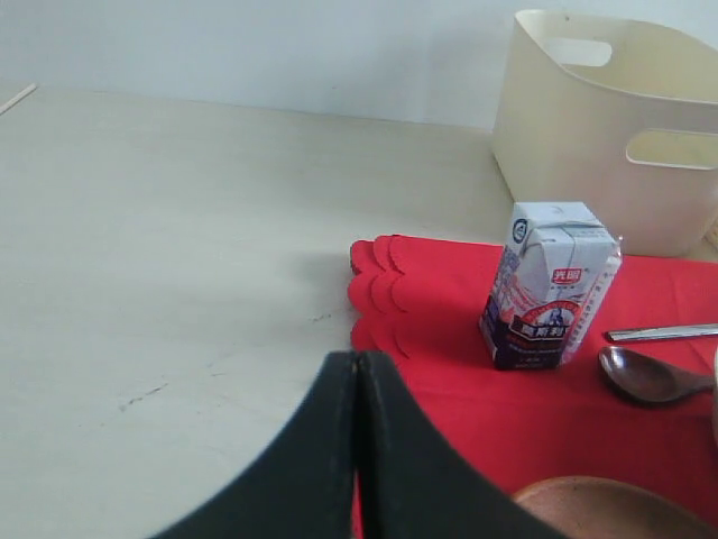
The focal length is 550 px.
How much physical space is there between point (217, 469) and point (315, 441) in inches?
9.18

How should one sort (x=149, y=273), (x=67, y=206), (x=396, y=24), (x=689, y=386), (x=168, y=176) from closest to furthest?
(x=689, y=386) < (x=149, y=273) < (x=67, y=206) < (x=168, y=176) < (x=396, y=24)

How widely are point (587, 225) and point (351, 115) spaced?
1.385 ft

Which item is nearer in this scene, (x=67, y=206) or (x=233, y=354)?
(x=233, y=354)

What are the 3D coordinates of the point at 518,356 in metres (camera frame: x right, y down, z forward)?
(0.100, 0.069, 0.341)

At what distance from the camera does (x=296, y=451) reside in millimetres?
78

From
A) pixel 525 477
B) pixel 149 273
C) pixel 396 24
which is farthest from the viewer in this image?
pixel 396 24

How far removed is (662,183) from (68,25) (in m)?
0.620

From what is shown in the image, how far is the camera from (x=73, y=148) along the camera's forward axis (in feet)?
1.798

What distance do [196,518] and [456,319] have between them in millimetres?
323

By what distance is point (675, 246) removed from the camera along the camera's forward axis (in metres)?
0.464

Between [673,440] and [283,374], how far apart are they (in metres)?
0.231

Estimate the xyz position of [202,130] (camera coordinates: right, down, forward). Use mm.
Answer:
(-169, -125, 609)

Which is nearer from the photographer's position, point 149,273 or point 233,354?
point 233,354

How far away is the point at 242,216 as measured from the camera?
0.479 meters

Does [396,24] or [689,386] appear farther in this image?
[396,24]

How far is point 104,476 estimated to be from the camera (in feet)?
0.914

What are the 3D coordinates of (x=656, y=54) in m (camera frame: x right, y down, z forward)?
(0.311, -0.197, 0.579)

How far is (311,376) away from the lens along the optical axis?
0.341 m

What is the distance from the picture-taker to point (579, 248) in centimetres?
29.1

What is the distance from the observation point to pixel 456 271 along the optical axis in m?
0.400

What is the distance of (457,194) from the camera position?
54.3cm

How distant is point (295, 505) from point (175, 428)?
26.7 cm
